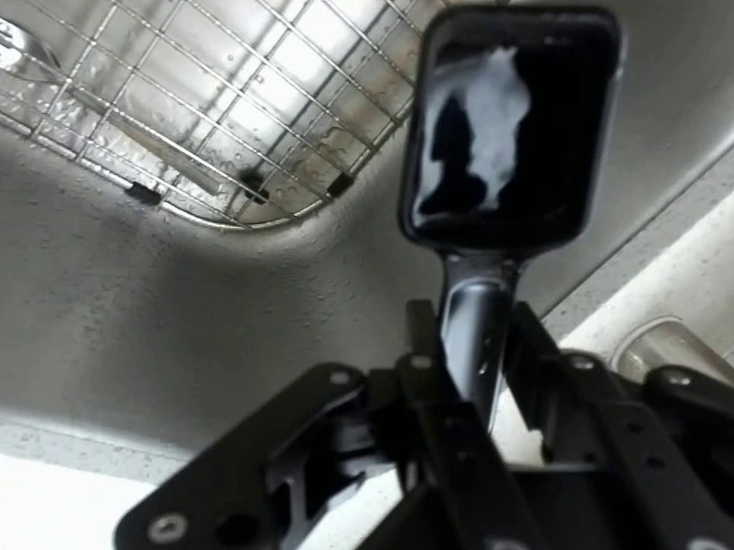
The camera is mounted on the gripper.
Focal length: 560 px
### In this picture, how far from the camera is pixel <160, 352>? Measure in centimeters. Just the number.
30.7

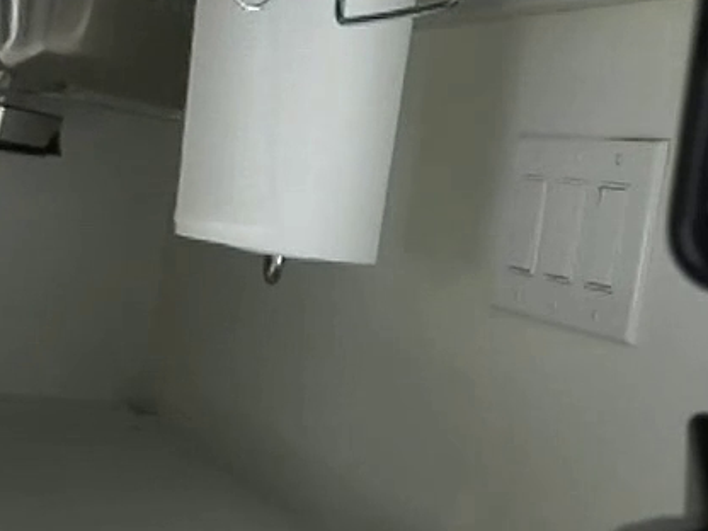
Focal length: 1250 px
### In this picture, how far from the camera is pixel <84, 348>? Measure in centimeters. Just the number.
154.7

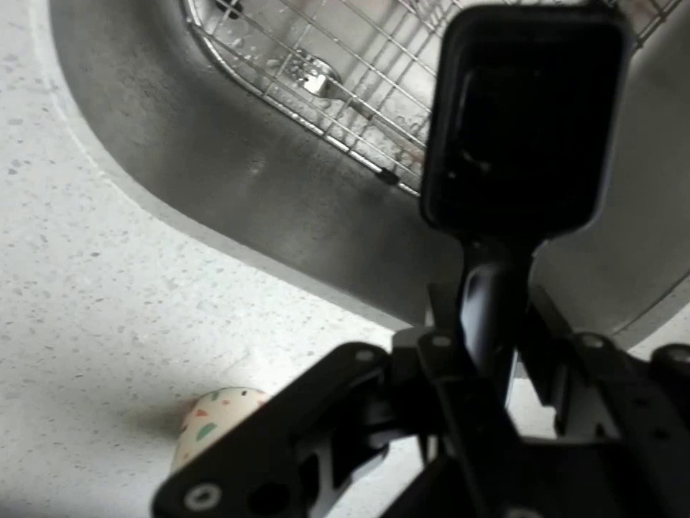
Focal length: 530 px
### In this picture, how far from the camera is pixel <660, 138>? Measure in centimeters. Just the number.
43.6

